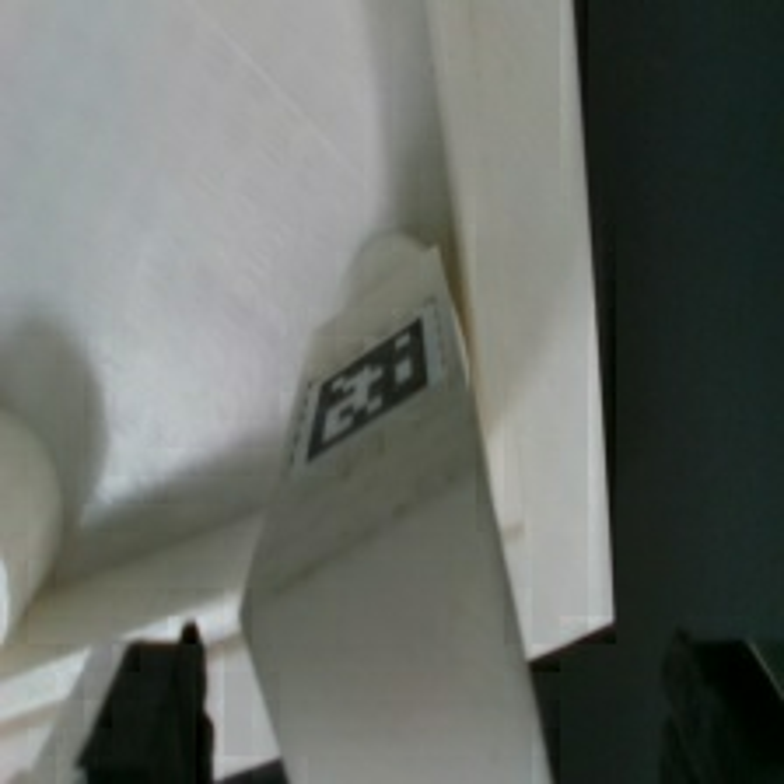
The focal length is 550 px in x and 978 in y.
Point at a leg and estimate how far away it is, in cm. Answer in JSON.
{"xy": [379, 561], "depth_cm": 6.4}
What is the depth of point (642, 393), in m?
0.157
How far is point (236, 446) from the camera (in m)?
0.152
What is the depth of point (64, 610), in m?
0.148
